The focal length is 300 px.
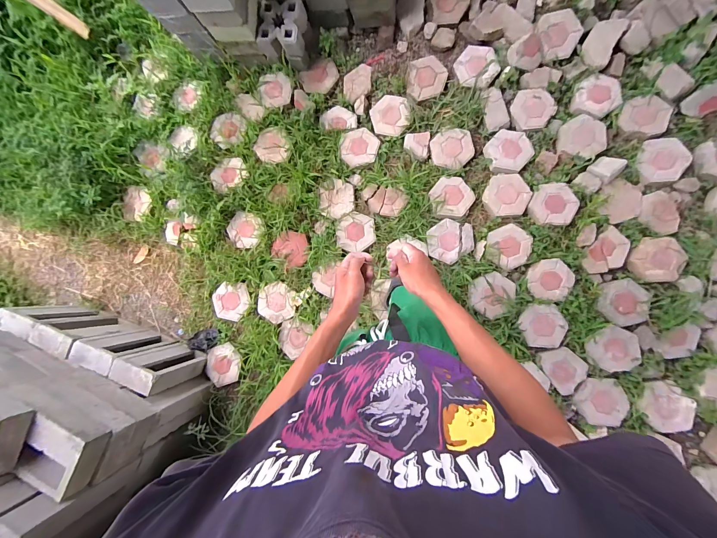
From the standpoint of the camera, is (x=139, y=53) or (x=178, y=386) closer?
(x=178, y=386)

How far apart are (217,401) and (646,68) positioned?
2504 millimetres

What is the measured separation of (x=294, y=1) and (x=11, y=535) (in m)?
2.113

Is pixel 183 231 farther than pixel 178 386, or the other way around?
pixel 183 231

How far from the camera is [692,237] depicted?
132.6 cm

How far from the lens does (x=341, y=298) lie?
0.516m

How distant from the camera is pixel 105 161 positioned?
5.027 feet

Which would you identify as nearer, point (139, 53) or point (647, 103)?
point (647, 103)

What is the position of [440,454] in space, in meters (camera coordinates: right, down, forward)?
(0.068, 0.154, 0.253)

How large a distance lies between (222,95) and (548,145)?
5.376ft

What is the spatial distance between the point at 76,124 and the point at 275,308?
1303mm

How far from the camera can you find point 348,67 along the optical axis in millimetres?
1566

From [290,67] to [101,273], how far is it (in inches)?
58.84

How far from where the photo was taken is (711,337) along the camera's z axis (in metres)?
1.313

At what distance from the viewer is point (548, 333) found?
4.573ft

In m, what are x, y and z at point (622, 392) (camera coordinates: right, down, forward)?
(1.157, 0.539, 1.326)

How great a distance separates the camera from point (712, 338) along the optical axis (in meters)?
1.307

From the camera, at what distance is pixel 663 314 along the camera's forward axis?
131.1 cm

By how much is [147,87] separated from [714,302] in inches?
111.86

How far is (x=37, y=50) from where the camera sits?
155.0cm

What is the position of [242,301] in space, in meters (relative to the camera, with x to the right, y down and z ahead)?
(-0.589, 0.166, 1.541)
